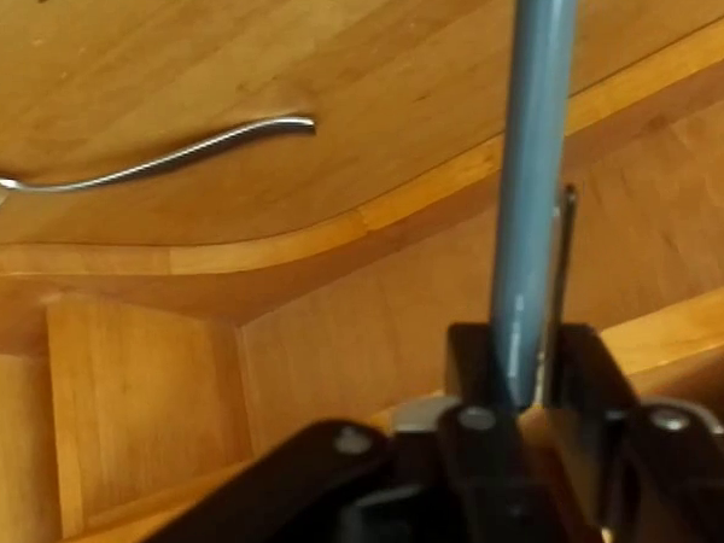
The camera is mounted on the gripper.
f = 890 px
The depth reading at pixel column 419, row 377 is 52.1 cm.
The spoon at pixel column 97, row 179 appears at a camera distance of 41.0 cm.
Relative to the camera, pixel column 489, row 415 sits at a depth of 12.7 cm.
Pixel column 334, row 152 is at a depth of 45.6 cm.
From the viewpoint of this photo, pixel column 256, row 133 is 41.7 cm away.
